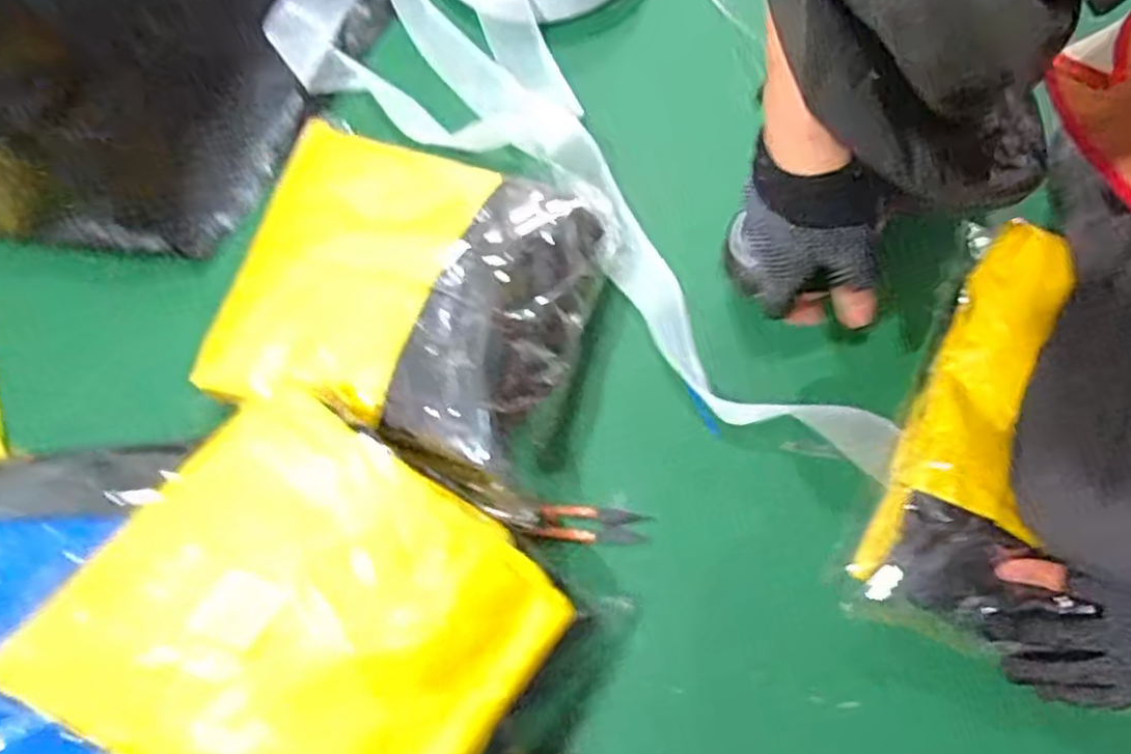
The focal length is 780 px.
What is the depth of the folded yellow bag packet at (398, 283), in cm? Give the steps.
Edge pixels: (246, 251), (585, 356)
Physical span ≈ 26.8 cm
Span in the image = √((585 - 246)² + (356 - 251)²) = 355 px
Depth = focal length · physical span / span in the image = 780 · 26.8 / 355 = 58.9 cm
